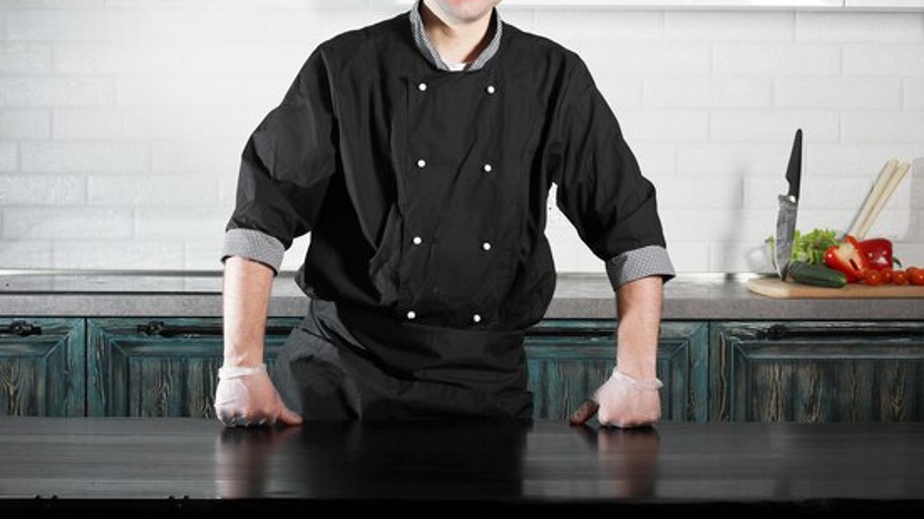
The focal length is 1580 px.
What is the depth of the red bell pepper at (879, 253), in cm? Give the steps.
Edges: (858, 242), (900, 264)
Real size ≈ 13.6 cm
Apparent size = √((900 - 858)² + (264 - 242)²) = 47 px
Distance = focal length × real size / apparent size = 1580 × 13.6 / 47 = 457.2 cm
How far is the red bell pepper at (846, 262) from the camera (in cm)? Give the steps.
Edges: (836, 244), (862, 283)
Real size ≈ 12.9 cm
Apparent size = √((862 - 836)² + (283 - 244)²) = 47 px
Distance = focal length × real size / apparent size = 1580 × 12.9 / 47 = 433.7 cm
